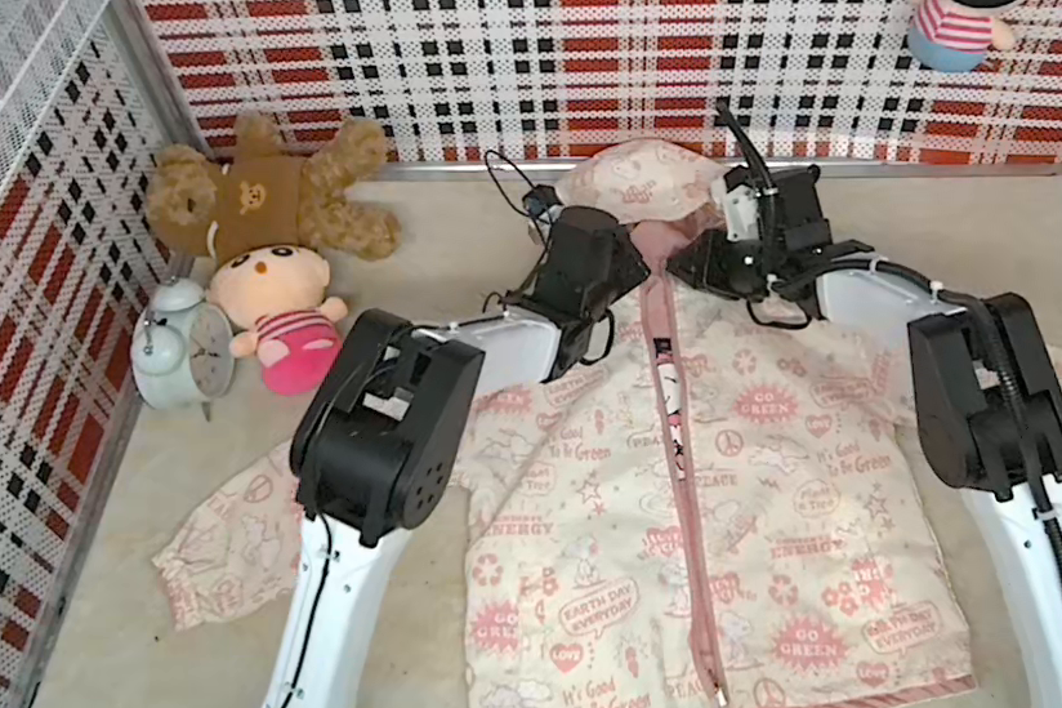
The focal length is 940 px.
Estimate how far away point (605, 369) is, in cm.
103.2
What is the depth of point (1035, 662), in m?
0.68
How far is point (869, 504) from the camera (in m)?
0.93
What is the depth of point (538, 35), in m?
1.13
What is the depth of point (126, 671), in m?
0.83
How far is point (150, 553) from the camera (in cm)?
89.1
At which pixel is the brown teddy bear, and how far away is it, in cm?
(199, 204), 107.5 cm
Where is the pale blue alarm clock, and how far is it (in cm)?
(182, 350), 93.0 cm
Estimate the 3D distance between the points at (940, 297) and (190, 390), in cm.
72.1
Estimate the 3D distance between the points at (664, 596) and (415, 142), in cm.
69.1
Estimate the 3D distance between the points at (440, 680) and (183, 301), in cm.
45.2
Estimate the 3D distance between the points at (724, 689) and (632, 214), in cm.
54.3
